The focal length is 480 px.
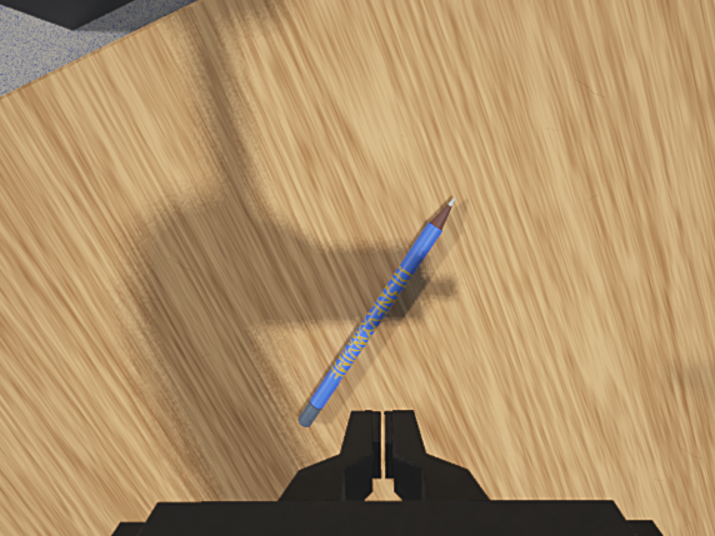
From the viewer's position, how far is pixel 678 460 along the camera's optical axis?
0.863 feet

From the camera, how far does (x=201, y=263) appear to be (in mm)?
237

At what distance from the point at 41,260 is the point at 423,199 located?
0.18 metres

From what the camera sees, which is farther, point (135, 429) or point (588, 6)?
point (135, 429)

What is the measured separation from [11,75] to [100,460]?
3.643 ft

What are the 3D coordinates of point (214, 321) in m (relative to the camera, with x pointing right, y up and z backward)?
(-0.072, -0.027, -0.245)

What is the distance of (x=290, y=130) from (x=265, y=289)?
77mm

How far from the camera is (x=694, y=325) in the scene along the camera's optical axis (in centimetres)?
24.2

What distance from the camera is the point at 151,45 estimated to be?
21.2 cm

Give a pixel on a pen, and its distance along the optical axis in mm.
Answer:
[375,316], 234 mm

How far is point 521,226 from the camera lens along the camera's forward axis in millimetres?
230

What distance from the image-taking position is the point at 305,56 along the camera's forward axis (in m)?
0.21

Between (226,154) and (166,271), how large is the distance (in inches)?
2.56

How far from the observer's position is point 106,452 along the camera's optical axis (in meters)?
0.27

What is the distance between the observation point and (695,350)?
245 mm

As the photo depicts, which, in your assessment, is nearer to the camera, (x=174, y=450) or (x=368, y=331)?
(x=368, y=331)

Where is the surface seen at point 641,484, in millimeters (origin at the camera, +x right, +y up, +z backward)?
(161, -123, -267)

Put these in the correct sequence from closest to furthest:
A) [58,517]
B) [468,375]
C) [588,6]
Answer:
[588,6] → [468,375] → [58,517]
